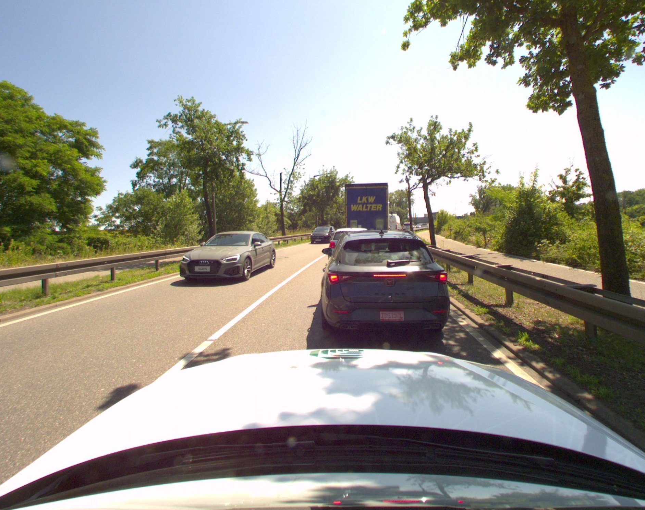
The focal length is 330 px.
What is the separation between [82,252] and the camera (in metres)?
19.1

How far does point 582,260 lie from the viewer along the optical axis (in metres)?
9.06

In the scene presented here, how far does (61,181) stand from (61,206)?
62.1 inches

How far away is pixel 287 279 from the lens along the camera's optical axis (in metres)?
9.73

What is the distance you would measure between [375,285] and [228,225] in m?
27.9

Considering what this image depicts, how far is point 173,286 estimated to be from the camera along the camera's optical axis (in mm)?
8918

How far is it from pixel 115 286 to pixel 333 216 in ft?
152

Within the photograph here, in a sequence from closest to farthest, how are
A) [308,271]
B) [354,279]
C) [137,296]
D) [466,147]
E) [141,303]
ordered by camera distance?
[354,279] < [141,303] < [137,296] < [308,271] < [466,147]

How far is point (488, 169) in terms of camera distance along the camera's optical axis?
47.8ft

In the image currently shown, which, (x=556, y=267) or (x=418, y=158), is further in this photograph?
(x=418, y=158)

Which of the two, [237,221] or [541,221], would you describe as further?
[237,221]

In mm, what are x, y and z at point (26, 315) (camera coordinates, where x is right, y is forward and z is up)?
(-5122, 6051, -1004)

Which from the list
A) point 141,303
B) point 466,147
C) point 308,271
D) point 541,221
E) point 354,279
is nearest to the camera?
point 354,279

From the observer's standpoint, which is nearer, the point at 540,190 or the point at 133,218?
the point at 540,190

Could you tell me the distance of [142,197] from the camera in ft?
99.8

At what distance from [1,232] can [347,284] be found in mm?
20822

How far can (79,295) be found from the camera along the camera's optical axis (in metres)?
7.48

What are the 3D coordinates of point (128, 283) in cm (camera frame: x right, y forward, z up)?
(-503, 892, -70)

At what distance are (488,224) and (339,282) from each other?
801 inches

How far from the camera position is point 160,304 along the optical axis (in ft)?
22.4

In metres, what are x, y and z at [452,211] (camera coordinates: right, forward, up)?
(14.06, 35.05, 4.64)

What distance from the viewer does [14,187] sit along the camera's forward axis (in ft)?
56.3

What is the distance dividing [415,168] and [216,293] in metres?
11.0
